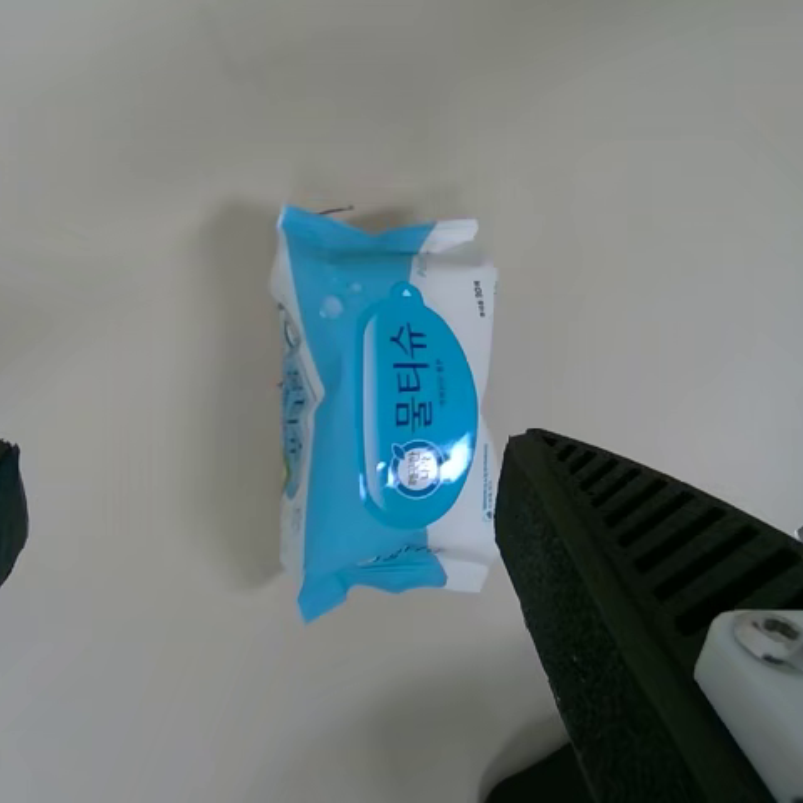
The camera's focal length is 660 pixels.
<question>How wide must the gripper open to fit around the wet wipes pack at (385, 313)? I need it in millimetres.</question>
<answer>74 mm</answer>
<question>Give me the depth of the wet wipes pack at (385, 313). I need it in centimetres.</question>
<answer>22.3 cm</answer>
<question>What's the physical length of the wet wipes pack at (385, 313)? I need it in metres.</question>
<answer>0.136 m</answer>
